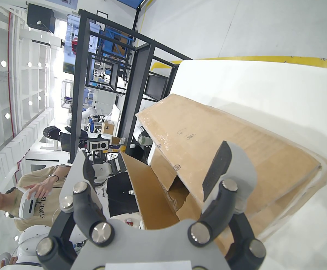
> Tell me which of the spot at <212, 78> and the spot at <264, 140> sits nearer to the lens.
the spot at <264, 140>
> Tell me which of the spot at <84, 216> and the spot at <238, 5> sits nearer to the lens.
the spot at <84, 216>
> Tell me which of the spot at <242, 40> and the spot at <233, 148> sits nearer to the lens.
the spot at <233, 148>
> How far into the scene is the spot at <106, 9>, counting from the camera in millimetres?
3271 mm
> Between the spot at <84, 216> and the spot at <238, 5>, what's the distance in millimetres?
1730 mm
